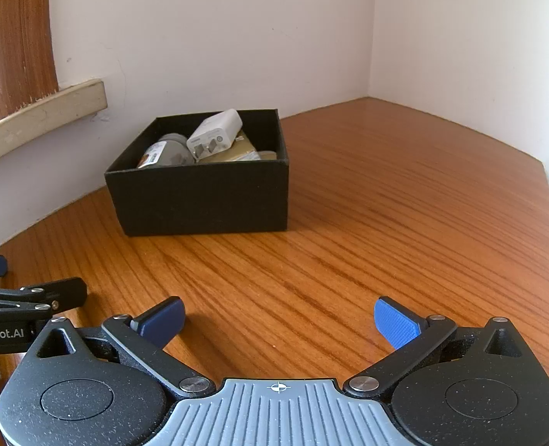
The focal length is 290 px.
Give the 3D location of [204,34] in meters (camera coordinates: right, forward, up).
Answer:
(-0.073, 0.245, 0.194)

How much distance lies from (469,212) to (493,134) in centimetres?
31.1

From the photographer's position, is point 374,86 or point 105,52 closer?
point 105,52

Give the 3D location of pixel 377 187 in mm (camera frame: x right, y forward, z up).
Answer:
(86, 230, 30)

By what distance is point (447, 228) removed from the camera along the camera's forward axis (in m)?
0.184

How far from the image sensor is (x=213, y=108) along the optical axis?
0.300 m

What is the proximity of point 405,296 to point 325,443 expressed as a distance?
0.400ft

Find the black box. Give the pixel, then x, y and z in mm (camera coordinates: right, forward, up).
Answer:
[200,198], at (-45, 173, 15)

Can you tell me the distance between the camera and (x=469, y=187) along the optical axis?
0.232m

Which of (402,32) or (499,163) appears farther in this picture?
(402,32)

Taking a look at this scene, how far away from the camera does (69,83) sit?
176mm

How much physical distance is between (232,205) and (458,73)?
0.466 m

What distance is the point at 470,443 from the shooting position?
31 millimetres

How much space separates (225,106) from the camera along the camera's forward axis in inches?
12.20

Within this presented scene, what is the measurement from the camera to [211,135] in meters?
0.205

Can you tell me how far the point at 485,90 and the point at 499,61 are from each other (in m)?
0.064

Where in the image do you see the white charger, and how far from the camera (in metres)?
(216, 133), 0.204 metres

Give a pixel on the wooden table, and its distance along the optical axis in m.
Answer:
(390, 205), 0.208 m

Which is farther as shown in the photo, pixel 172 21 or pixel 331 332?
pixel 172 21

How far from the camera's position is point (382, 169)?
256mm
